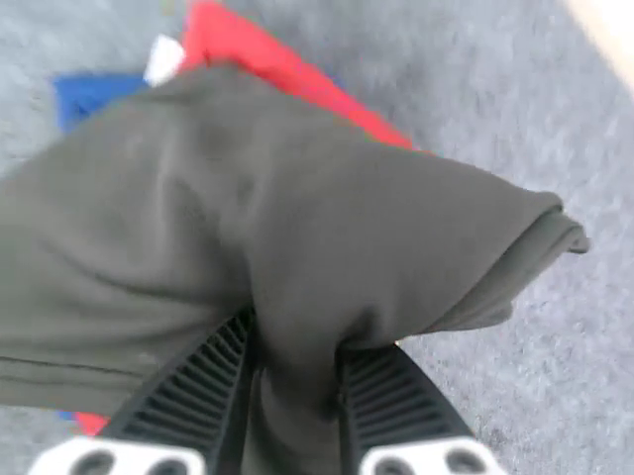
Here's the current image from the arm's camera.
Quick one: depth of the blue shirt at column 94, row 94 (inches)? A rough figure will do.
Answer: 9 inches, roughly.
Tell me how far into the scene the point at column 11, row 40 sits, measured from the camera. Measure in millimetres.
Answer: 238 millimetres or so.
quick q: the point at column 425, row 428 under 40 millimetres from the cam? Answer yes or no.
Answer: No.
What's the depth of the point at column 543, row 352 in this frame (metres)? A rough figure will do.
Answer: The point at column 543, row 352 sits about 0.25 metres away.
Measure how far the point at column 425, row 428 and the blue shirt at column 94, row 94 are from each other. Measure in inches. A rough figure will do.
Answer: approx 9 inches
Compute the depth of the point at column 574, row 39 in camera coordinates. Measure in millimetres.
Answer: Depth: 267 millimetres.
